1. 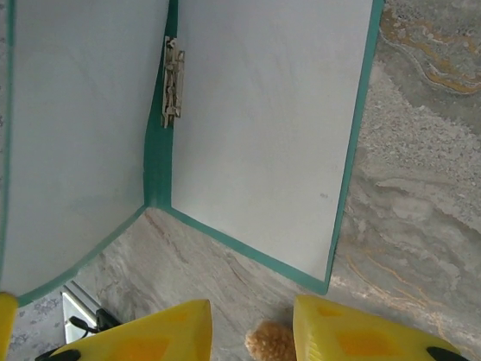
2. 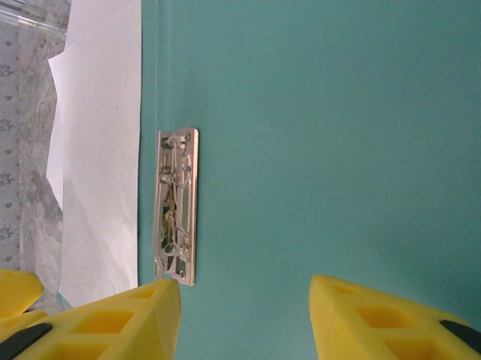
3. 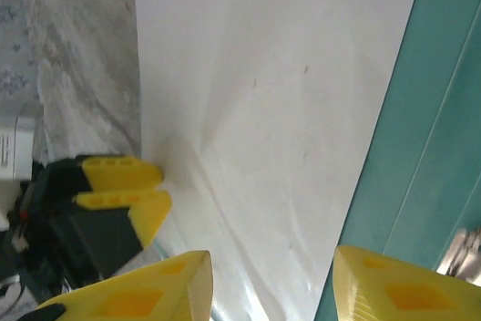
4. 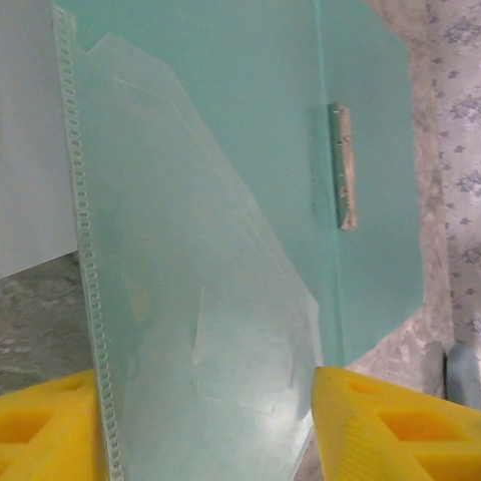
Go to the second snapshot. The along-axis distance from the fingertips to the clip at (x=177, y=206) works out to 0.092 m.
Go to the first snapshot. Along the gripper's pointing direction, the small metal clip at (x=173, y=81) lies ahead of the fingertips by 0.317 m.
